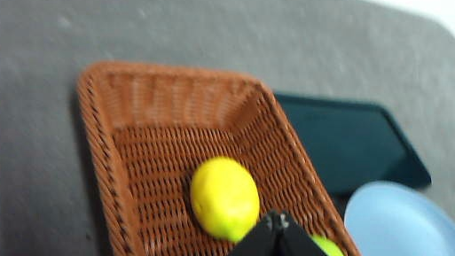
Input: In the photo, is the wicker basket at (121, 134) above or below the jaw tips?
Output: Above
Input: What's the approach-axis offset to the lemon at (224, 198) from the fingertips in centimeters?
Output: About 17.4 centimeters
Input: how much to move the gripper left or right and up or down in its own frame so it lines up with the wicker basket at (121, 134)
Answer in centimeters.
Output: Left: 14.6 centimeters / down: 5.2 centimeters
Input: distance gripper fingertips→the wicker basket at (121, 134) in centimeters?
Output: About 28.7 centimeters
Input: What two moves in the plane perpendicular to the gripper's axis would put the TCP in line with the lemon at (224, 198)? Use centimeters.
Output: Left: 4.2 centimeters / down: 8.5 centimeters
